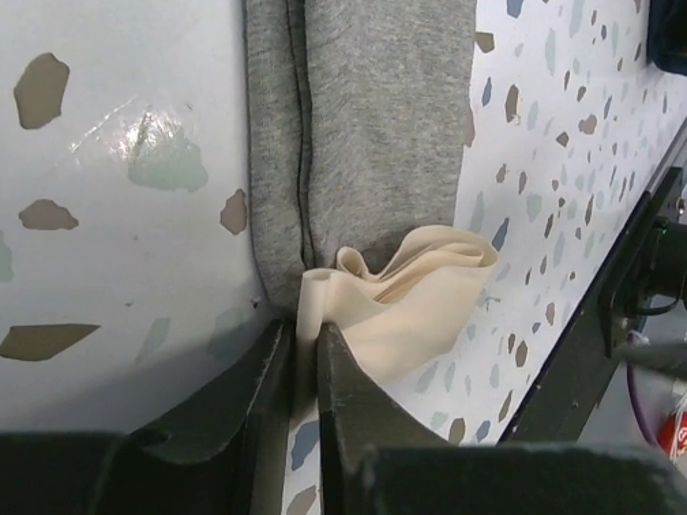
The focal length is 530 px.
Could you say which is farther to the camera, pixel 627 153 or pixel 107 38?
pixel 627 153

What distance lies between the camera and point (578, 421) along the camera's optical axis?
0.409 meters

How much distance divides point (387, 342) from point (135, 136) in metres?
0.097

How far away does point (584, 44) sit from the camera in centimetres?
28.2

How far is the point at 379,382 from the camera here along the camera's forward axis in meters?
0.174

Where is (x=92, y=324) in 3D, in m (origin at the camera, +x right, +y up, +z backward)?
(-0.053, -0.014, -0.110)

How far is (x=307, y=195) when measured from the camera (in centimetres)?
13.7

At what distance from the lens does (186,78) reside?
0.114 metres

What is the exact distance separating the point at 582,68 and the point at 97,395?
0.936 feet

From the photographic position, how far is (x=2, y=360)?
98 mm

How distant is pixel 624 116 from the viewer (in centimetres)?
36.5

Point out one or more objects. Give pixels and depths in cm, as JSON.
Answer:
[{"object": "underwear", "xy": [379, 90], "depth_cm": 14.6}]

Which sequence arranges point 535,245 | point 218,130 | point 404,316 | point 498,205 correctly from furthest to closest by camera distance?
point 535,245, point 498,205, point 404,316, point 218,130

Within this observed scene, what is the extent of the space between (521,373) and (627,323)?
179mm

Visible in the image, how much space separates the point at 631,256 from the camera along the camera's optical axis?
0.416 m

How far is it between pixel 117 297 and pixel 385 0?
102mm

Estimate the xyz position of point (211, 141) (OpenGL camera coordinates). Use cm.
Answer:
(-3.1, 2.7, -12.2)
